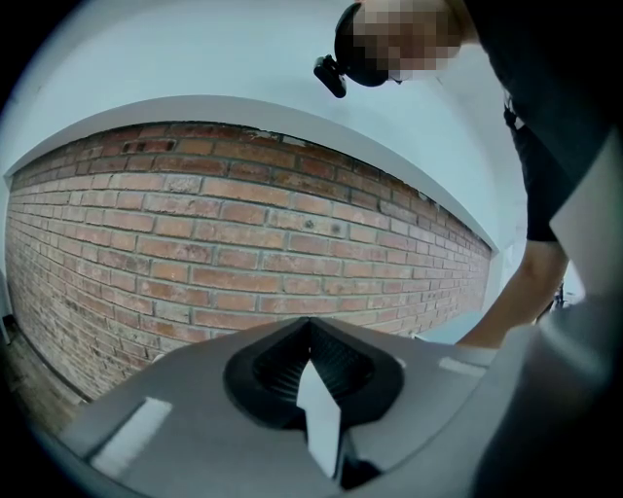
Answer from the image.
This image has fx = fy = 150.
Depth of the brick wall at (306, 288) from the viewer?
33.7cm
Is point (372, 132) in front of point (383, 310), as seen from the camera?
yes
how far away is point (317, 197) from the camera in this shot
33.3cm
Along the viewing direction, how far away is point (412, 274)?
46.4cm
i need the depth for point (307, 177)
32.2cm
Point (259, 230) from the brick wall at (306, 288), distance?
16.9cm
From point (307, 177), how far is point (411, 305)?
57.3cm
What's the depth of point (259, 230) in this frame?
29.6cm
